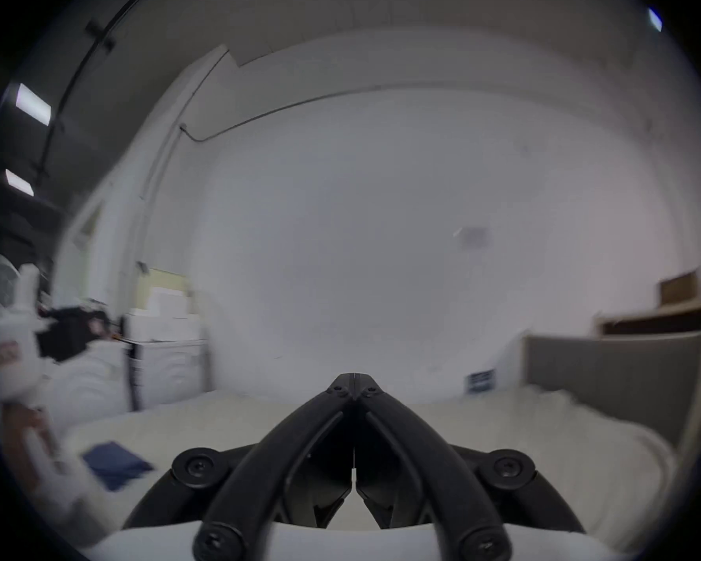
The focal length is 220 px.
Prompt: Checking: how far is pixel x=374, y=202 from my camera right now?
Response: Roughly 59.0 inches from the viewpoint.

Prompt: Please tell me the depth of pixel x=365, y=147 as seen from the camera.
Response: Looks like 63.5 inches.

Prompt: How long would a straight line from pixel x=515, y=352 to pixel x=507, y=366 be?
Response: That's roughly 4.3 inches.

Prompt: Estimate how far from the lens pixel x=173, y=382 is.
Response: 40.6 inches or so.

